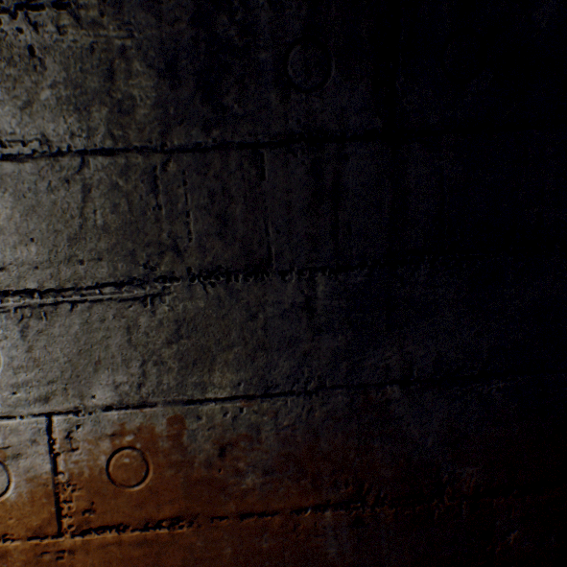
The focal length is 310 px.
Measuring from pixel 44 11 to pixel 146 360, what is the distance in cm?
84

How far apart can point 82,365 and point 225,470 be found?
48cm

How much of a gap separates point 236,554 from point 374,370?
0.64 metres

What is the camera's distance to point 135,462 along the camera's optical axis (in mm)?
859

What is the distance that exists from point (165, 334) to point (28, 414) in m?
0.43

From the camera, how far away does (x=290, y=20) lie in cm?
70

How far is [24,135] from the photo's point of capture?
768 mm

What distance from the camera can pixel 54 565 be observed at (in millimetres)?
880

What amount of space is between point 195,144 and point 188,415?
718 millimetres

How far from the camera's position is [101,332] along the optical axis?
83cm

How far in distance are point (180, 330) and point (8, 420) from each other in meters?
0.52

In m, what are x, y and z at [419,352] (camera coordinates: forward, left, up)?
(0.84, -0.37, -0.19)

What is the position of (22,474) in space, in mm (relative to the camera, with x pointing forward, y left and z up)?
(860, 704, -515)

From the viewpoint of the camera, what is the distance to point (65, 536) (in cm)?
87

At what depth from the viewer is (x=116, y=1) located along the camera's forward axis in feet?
2.23

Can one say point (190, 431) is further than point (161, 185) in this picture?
Yes

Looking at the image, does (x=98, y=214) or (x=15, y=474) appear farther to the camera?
(x=15, y=474)

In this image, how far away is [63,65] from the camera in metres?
0.73

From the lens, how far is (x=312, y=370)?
841 mm

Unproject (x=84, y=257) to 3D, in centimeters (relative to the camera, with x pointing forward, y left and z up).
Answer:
(82, 52, 7)

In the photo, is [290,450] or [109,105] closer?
[109,105]
